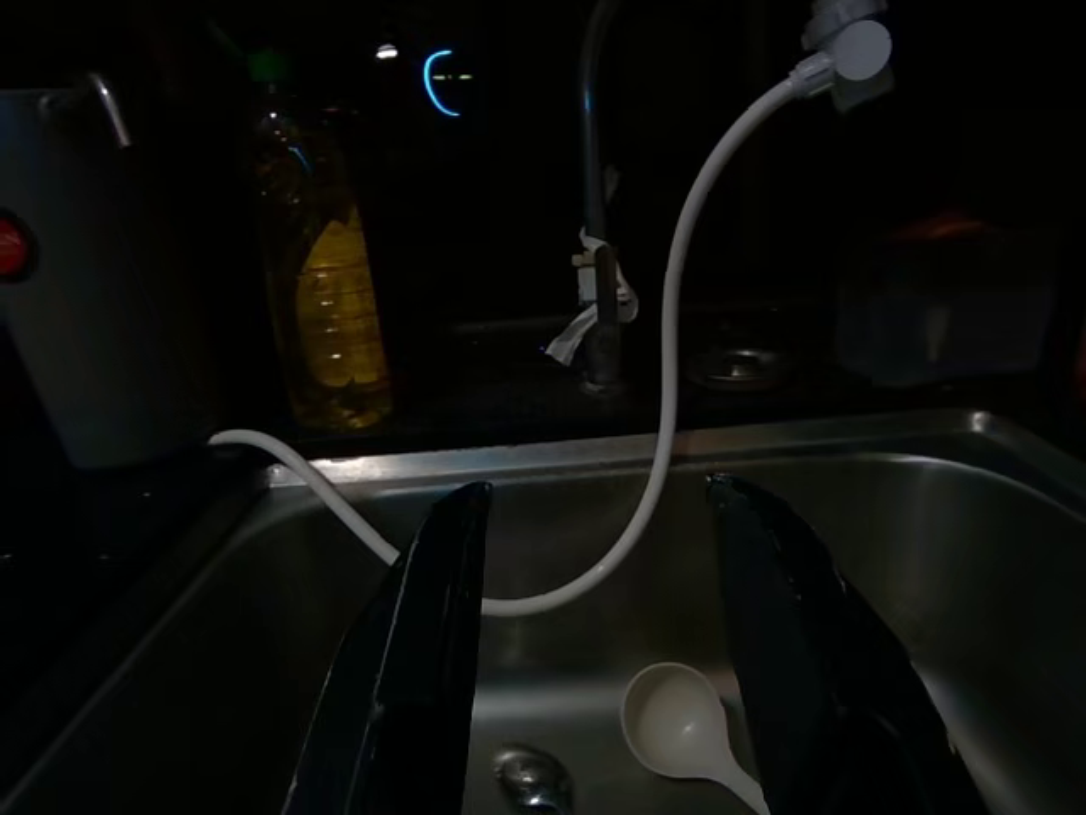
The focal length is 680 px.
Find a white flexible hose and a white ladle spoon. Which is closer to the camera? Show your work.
White flexible hose: at (783, 94), depth: about 35.2 cm
White ladle spoon: at (672, 712), depth: about 46.8 cm
Comparison: 35.2 < 46.8
Closer: white flexible hose
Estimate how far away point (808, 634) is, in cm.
7.4
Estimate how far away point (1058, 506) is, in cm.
37.1
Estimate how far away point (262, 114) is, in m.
0.442
